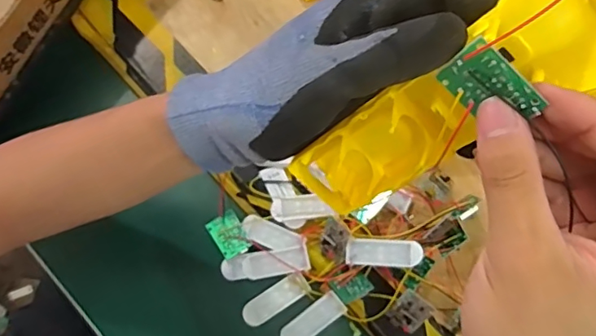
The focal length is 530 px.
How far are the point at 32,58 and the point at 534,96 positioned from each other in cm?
41.9

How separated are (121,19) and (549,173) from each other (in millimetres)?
418

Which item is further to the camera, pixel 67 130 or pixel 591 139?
pixel 67 130

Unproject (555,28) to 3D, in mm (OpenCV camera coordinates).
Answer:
(99, -53, 204)

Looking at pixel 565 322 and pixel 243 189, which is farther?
pixel 243 189

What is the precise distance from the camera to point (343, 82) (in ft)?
0.69

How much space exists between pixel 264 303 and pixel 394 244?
0.12 metres

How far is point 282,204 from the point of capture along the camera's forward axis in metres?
0.44

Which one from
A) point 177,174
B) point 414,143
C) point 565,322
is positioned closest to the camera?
point 565,322

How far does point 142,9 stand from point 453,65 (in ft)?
1.27

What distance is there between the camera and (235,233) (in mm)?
447

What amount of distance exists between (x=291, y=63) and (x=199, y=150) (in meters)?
0.08

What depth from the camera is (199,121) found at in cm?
25.8

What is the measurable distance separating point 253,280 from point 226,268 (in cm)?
2.5

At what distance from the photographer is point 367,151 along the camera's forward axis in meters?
0.26

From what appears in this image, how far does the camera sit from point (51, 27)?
1.530ft

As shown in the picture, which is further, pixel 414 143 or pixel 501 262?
pixel 414 143

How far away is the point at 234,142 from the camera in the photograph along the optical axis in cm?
25.6

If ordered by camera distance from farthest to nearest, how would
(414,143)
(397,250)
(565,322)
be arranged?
(397,250) > (414,143) > (565,322)

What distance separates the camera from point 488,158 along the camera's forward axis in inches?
7.66

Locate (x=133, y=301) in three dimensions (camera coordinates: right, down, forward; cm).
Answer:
(-13.6, 11.0, 43.9)

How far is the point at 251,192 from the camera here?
44.6 cm

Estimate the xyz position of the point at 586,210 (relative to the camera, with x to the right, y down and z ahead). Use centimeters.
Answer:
(11.7, 1.7, 21.7)
